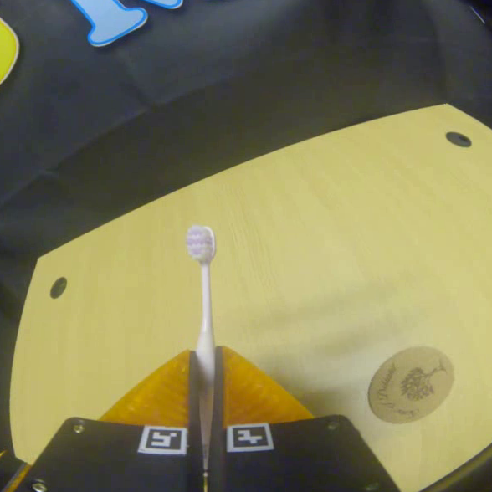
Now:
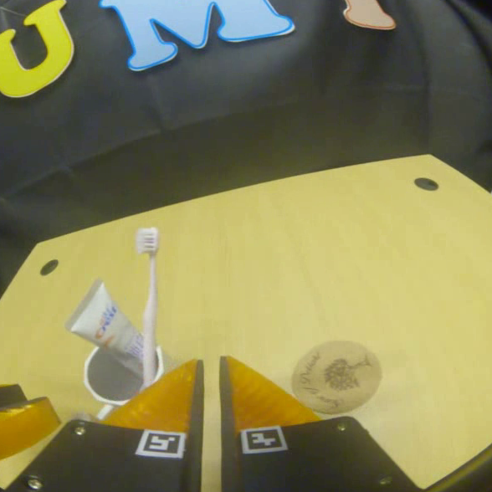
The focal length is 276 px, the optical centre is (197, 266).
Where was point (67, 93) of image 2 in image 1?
[23, 89]
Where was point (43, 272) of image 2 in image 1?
[53, 292]
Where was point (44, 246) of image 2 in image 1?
[48, 258]
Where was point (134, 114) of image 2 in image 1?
[111, 95]
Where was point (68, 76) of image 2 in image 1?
[19, 71]
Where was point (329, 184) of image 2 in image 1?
[355, 146]
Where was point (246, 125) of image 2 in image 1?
[250, 88]
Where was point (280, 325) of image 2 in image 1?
[355, 339]
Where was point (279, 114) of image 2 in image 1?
[286, 71]
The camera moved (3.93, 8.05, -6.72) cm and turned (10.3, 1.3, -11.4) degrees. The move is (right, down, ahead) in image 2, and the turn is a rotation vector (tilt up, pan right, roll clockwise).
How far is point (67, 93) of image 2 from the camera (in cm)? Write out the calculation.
Match in image 1: (23, 89)
Lens distortion: too large to triangulate
Depth ≈ 45.8 cm
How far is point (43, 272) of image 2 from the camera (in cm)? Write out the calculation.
Match in image 1: (53, 292)
Lens distortion: too large to triangulate
Depth ≈ 66.0 cm
